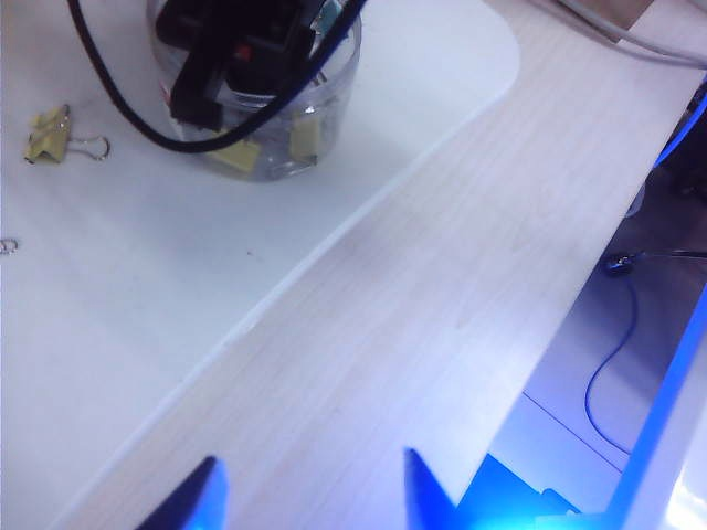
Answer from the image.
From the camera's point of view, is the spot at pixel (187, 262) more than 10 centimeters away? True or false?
True

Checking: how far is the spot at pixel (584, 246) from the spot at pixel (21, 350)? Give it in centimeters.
35.8 centimeters

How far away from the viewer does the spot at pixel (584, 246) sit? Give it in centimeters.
37.9 centimeters

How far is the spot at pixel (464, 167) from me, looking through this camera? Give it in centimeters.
38.2 centimeters

